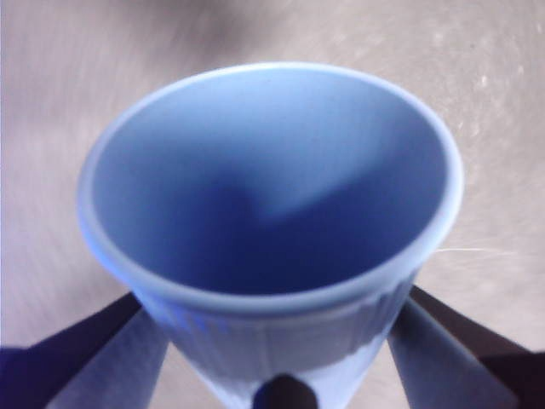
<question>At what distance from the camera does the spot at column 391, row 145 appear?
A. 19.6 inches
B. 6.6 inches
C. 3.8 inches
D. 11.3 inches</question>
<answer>C</answer>
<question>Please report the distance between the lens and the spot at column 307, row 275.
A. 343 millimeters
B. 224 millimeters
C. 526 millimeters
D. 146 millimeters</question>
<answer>D</answer>
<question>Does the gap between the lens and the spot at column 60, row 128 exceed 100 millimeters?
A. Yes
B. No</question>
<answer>A</answer>
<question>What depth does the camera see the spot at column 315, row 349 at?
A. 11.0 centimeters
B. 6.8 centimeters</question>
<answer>B</answer>
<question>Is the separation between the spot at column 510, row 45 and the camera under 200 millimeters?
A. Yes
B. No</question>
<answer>B</answer>
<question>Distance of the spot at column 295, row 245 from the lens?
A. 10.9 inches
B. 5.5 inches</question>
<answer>B</answer>
